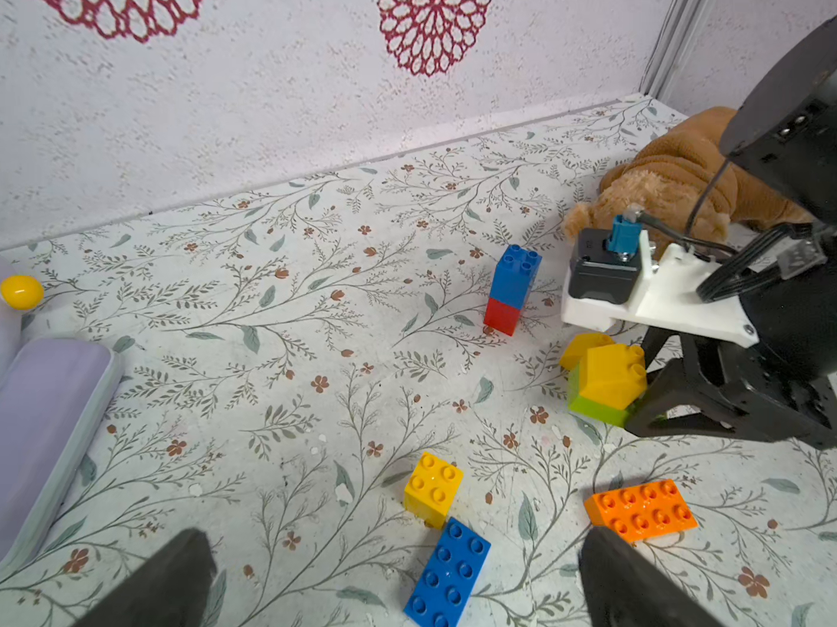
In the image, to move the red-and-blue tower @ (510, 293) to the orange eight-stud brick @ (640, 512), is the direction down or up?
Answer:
Down.
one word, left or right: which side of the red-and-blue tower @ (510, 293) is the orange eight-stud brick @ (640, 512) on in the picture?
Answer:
Right.
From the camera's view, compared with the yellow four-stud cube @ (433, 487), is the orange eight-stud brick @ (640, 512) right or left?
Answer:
Right.
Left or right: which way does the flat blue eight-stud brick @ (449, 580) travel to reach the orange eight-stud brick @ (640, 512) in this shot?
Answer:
Right.
